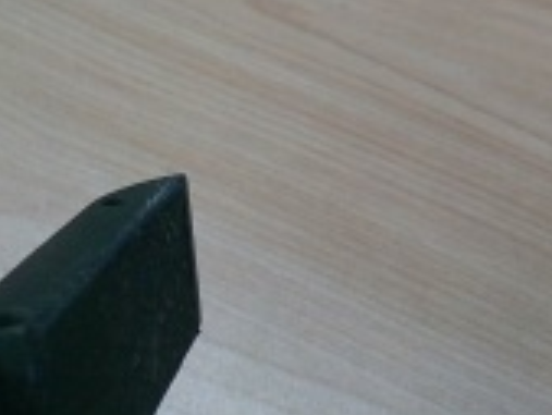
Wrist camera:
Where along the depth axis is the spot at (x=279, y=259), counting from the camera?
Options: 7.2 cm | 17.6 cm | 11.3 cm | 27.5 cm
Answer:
17.6 cm
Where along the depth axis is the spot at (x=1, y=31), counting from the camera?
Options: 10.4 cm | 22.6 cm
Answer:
22.6 cm
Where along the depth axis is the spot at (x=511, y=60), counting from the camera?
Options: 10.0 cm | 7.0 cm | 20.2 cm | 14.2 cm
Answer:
20.2 cm
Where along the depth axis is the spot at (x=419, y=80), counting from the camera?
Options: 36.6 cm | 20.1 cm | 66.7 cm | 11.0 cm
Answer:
20.1 cm
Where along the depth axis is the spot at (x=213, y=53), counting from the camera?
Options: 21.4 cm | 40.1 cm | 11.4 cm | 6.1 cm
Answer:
21.4 cm
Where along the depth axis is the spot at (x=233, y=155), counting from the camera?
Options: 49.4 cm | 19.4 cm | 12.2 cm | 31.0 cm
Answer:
19.4 cm
